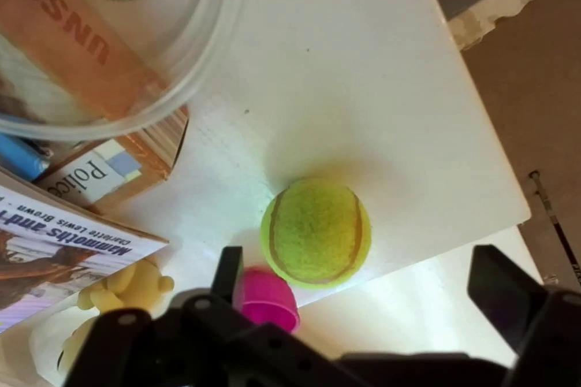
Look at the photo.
1. If this photo were flipped left-to-right, would the tennis ball appear to the left or right of the book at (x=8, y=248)?
Left
2. If the camera were level and pointing due south, would the book be toward the west or east?
East
3. Rotating the picture 90 degrees counterclockwise, which would sit farther right, the tennis ball or the pink cup?
The pink cup
4. If a horizontal line sweeps down the photo from its top edge, which would it touch first, the tennis ball or the pink cup?
The tennis ball
